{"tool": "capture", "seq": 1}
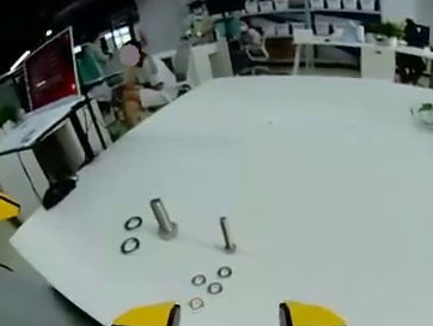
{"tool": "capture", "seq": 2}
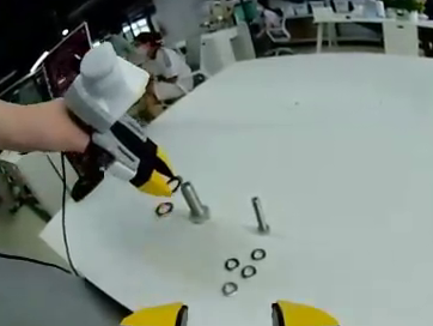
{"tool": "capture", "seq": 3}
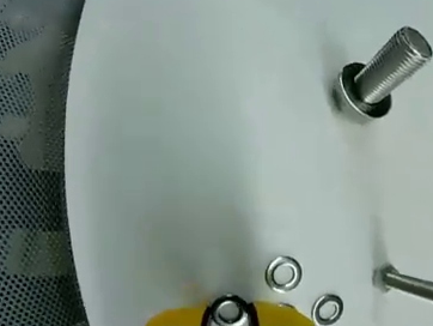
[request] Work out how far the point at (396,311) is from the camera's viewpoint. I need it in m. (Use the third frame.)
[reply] 0.11
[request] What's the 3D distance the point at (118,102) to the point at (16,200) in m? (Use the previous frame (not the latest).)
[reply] 4.16
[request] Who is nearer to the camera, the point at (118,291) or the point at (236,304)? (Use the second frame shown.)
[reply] point at (236,304)
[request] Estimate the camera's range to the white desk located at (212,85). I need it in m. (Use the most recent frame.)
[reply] 0.14
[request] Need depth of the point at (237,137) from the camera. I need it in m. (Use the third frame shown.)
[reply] 0.14
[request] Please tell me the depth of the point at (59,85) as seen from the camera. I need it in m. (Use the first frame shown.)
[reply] 0.71
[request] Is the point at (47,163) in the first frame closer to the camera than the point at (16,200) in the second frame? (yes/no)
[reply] yes
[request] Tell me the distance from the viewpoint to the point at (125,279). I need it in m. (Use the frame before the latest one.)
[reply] 0.33
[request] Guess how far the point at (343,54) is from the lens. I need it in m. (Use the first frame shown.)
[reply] 4.13
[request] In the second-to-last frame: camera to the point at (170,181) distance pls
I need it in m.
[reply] 0.35
